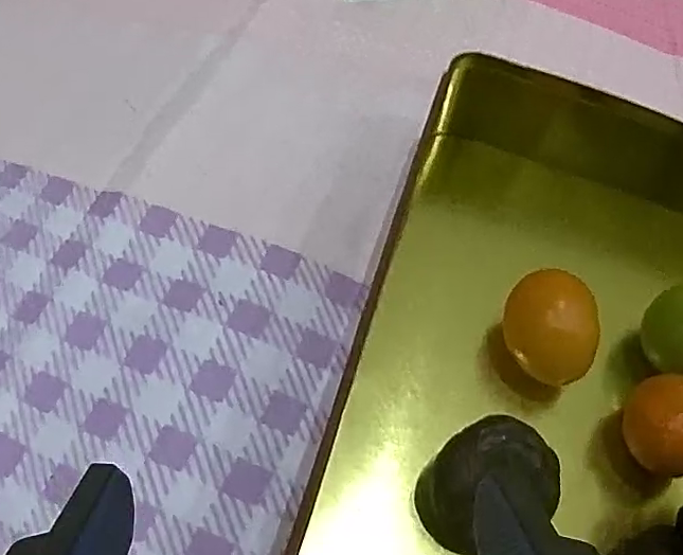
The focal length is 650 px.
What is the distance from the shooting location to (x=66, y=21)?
318 millimetres

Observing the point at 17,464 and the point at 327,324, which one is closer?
the point at 17,464

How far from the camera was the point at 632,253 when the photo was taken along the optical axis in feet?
0.855

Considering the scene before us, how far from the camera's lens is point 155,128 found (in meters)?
0.274

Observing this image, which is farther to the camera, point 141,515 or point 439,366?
point 439,366

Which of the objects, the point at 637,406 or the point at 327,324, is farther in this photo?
the point at 327,324

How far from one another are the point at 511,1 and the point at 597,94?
0.155 meters

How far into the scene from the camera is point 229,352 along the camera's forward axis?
0.217 meters

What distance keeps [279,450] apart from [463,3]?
11.27 inches

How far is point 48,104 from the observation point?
0.279m

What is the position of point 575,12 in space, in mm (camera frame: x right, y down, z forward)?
(151, -169, 373)

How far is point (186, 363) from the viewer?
0.697ft

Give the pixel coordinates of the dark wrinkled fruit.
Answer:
(495, 457)

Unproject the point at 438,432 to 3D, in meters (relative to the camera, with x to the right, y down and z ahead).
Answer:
(0.032, 0.051, 0.208)

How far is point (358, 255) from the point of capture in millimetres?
245

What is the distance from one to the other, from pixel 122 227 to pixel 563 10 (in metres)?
0.302

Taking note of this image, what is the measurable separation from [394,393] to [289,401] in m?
0.035

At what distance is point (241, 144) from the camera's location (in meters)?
0.272
